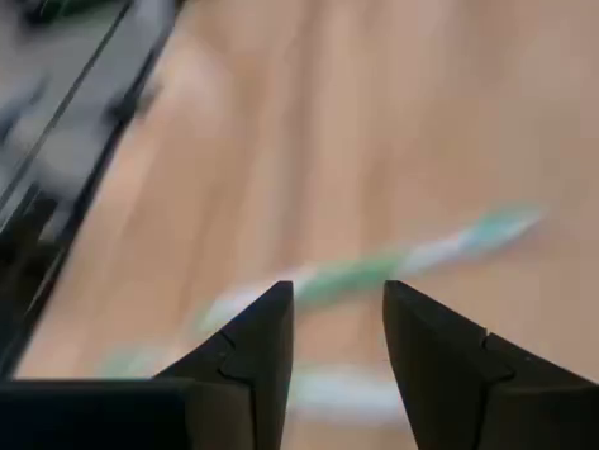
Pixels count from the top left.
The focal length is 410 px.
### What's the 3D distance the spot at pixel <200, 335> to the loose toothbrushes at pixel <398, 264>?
Straight-line distance, the spot at pixel <200, 335> to the loose toothbrushes at pixel <398, 264>: 4.5 inches.

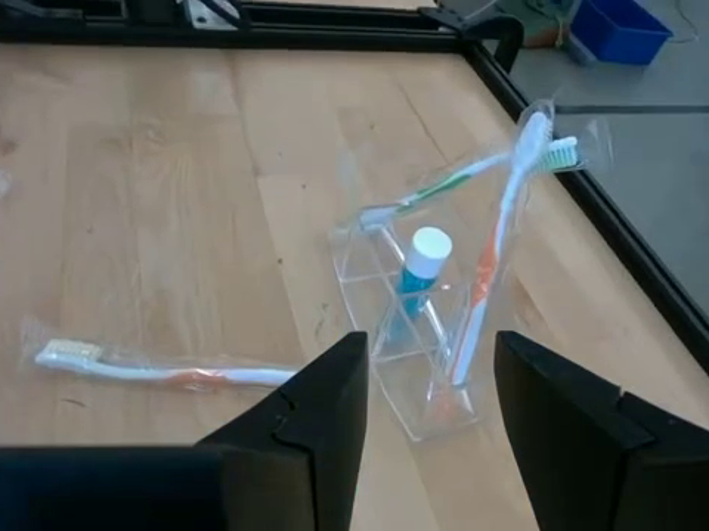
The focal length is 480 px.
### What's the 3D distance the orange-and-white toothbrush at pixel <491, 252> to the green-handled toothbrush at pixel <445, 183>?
Straight-line distance, the orange-and-white toothbrush at pixel <491, 252> to the green-handled toothbrush at pixel <445, 183>: 2.7 inches.

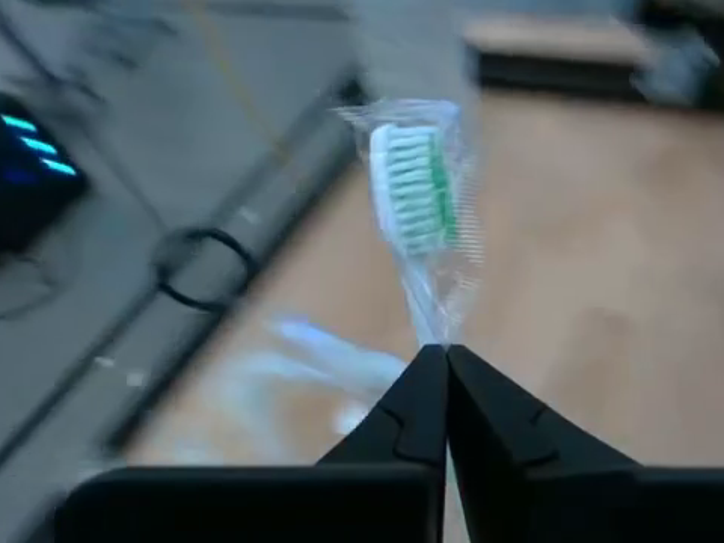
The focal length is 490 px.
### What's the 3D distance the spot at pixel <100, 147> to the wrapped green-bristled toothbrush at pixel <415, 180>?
Straight-line distance, the spot at pixel <100, 147> to the wrapped green-bristled toothbrush at pixel <415, 180>: 111.9 inches.

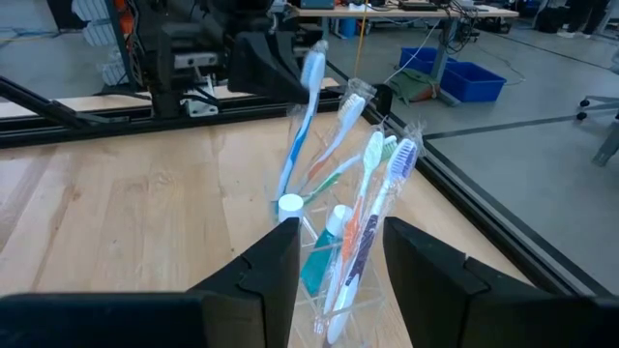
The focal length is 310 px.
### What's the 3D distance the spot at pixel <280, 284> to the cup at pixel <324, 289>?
Straight-line distance, the spot at pixel <280, 284> to the cup at pixel <324, 289>: 8.3 inches.

